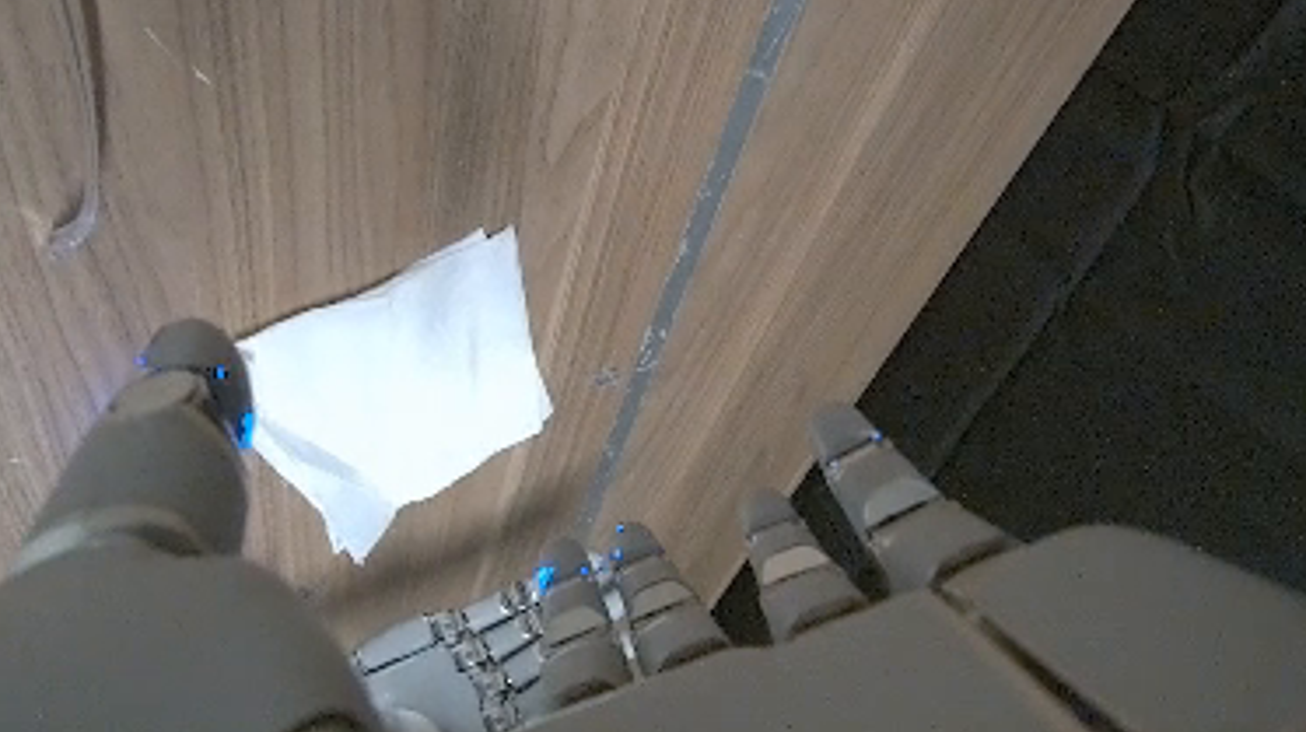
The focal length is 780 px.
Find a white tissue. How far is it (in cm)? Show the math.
Location: (393, 373)
Endpoints: (271, 463), (529, 346)
Apparent size = √((529 - 271)² + (463 - 346)²) = 283 px
True size ≈ 14.7 cm
Depth = focal length · true size / apparent size = 780 · 14.7 / 283 = 40.5 cm
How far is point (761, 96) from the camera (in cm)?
38.9
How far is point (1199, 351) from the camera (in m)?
0.437
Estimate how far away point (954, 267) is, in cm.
56.4
